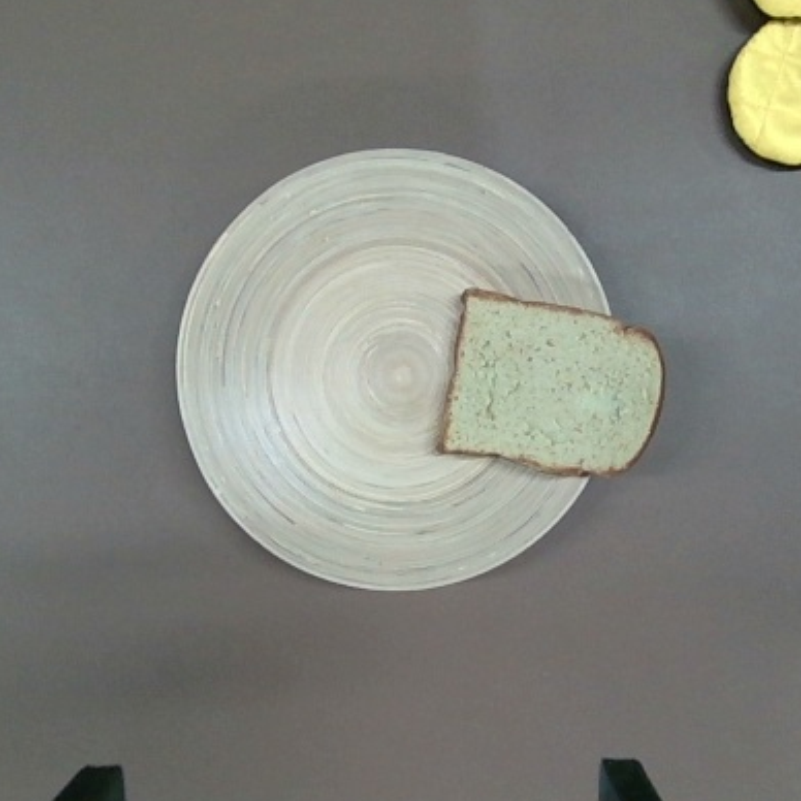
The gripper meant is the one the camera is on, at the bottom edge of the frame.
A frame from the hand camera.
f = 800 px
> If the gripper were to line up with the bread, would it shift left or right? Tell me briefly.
Right, that's it.
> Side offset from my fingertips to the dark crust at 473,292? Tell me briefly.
48 millimeters right.
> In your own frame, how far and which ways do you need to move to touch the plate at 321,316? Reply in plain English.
59 millimeters left, 139 millimeters up and 418 millimeters forward to reach the plate.
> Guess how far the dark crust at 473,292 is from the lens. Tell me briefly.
Approximately 549 millimeters.
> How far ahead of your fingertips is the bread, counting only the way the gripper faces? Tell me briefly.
382 millimeters forward.
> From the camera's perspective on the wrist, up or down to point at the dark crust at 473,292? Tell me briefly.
Up, toward the dark crust at 473,292.
